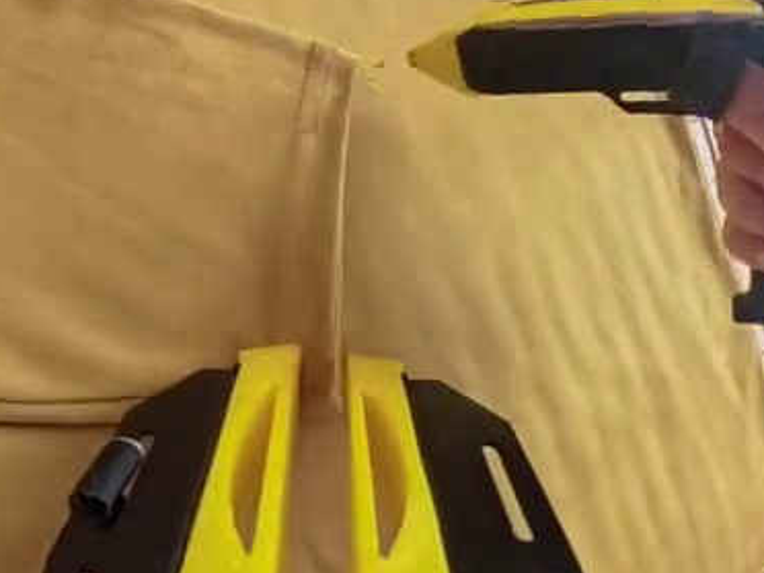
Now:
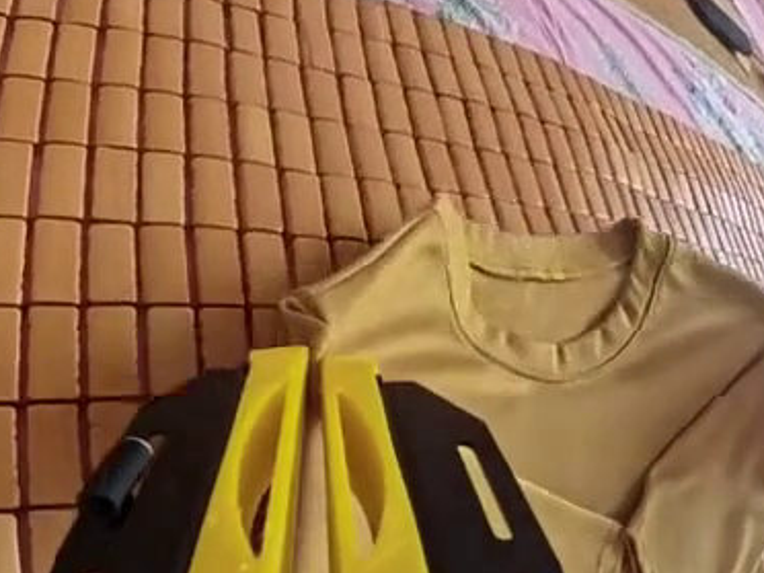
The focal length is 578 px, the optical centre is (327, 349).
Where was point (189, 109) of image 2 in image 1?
out of view
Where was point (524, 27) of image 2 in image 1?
out of view
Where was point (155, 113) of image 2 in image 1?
out of view
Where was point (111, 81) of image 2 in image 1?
out of view
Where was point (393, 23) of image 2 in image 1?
out of view
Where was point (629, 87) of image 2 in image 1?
out of view
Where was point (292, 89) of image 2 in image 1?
out of view
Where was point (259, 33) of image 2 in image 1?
out of view
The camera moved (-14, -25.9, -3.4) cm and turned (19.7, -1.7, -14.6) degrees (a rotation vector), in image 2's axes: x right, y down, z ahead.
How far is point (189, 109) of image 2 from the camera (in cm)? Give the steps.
In image 1: out of view, so can't triangulate
Depth by eye ~ 28.2 cm
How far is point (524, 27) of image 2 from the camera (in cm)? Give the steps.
In image 1: out of view, so can't triangulate
Depth by eye ~ 45.3 cm
